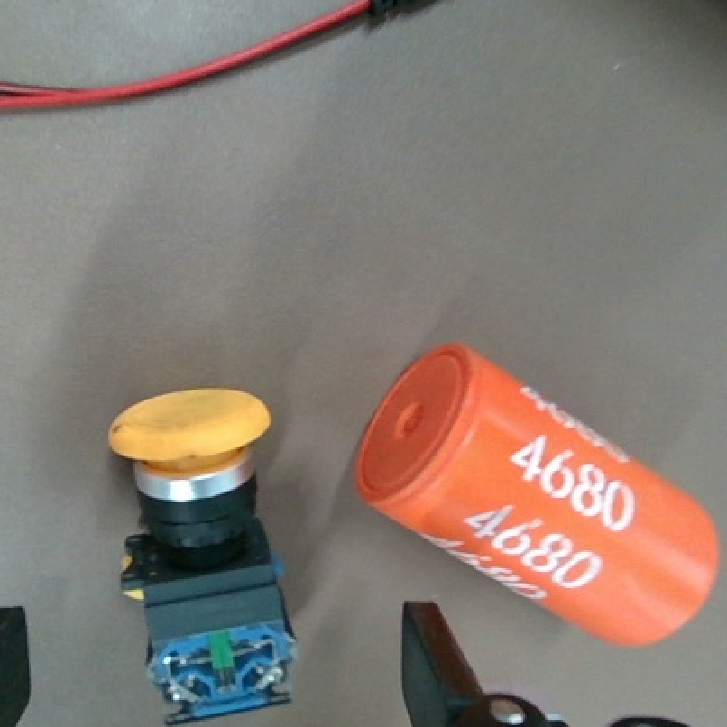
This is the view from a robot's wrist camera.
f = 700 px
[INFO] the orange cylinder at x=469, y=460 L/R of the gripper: Right.
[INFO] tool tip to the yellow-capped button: 5 centimetres.
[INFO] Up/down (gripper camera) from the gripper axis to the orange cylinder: Up.
